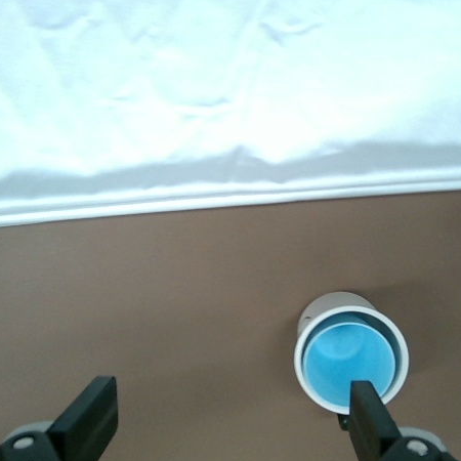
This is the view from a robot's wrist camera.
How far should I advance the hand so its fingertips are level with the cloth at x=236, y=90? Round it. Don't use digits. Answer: ten inches
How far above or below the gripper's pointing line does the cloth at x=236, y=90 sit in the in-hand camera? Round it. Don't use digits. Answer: eight inches up
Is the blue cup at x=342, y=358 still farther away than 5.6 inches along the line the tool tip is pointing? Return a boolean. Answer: true
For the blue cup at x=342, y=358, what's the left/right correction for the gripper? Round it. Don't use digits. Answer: three inches right
